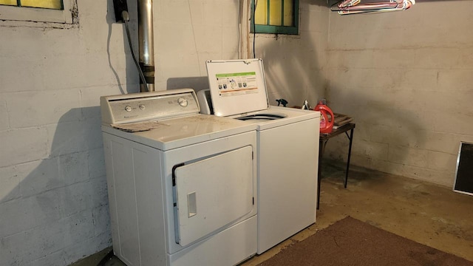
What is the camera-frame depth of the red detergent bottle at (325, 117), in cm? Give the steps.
Edge pixels: (320, 100), (329, 133)
Real span across the view ≈ 28.3 cm
Span in the image = √((329 − 320)² + (133 − 100)²) = 34 px
Focal length ≈ 350 px
Distance = focal length × real span ÷ span in the image = 350 × 28.3 ÷ 34 = 291.3 cm
